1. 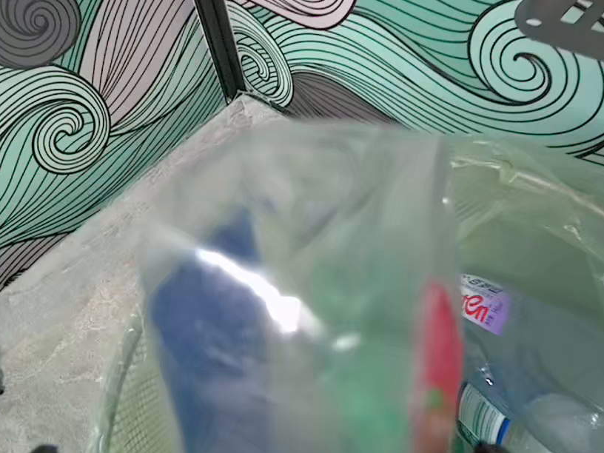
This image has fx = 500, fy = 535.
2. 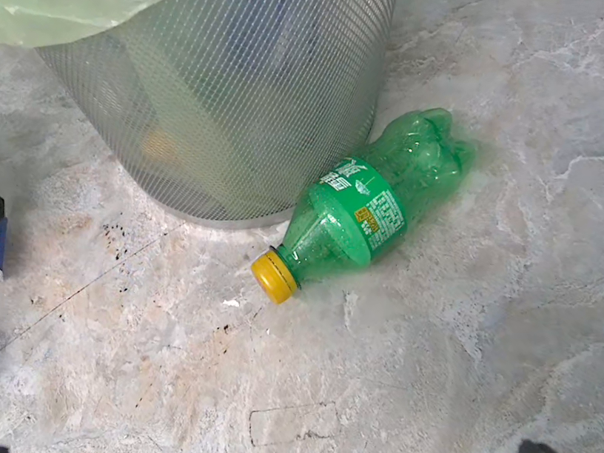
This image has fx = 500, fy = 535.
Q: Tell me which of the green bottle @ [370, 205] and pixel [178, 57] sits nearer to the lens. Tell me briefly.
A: The closer one is pixel [178, 57].
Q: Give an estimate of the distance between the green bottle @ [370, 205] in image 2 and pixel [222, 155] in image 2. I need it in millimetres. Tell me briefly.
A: Around 93 millimeters.
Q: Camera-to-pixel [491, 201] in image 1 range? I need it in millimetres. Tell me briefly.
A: Its depth is about 268 millimeters.
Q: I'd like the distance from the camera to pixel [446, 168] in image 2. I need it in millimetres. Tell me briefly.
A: 343 millimeters, roughly.
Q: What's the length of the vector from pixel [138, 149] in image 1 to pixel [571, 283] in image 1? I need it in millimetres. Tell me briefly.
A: Around 635 millimeters, point to point.
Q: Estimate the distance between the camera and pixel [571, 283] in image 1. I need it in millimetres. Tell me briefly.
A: That's 251 millimeters.
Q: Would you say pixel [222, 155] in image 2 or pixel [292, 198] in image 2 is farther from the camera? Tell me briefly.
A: Farther: pixel [292, 198] in image 2
